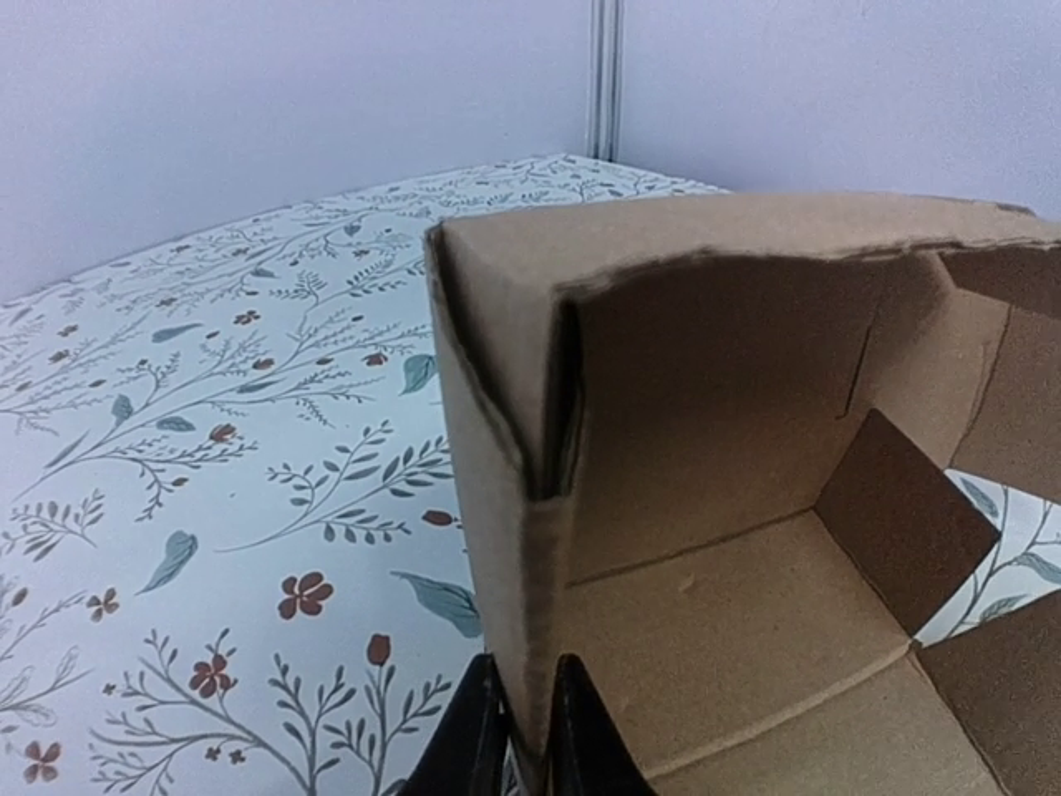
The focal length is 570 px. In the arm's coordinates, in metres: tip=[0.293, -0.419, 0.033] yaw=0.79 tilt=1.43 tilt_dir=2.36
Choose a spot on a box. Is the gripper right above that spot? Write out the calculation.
Box: at (713, 481)
Going straight down, the gripper lands at: (524, 746)
Error right in the picture ≈ 0.048 m
Error up in the picture ≈ 0.054 m
Picture right, in the arm's axes = (cos(yaw), sin(yaw)) = (cos(0.79), sin(0.79)) = (0.704, 0.710)
Picture up, in the arm's axes = (-sin(yaw), cos(yaw)) = (-0.710, 0.704)
Move = error right × picture right + error up × picture up = 0.048 × (0.704, 0.710) + 0.054 × (-0.710, 0.704) = (-0.005, 0.072) m
Goal = tip + move = (0.293, -0.419) + (-0.005, 0.072) = (0.288, -0.347) m
Length of the move = √((-0.005)² + 0.072²) = 0.072 m
Lined up (within 0.02 m)? 0.072 ≥ 0.02, so no
